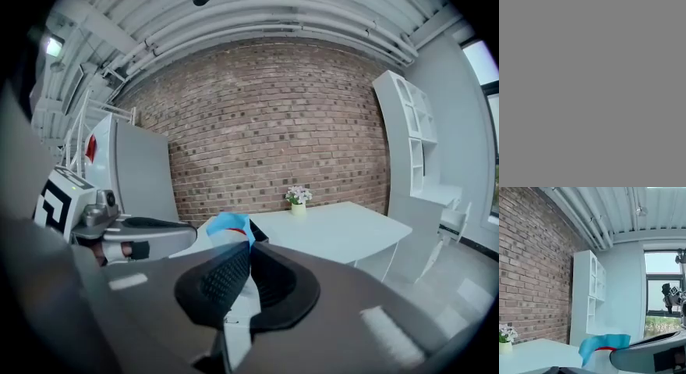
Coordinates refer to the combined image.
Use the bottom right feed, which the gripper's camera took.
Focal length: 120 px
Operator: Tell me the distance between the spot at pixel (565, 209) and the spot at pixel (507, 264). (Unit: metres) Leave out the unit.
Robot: 1.34
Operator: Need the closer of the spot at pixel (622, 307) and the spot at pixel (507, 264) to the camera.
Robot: spot at pixel (507, 264)
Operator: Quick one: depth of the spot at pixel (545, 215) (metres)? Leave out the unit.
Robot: 1.31
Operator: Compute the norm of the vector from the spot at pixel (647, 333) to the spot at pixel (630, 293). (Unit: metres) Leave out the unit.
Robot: 1.06
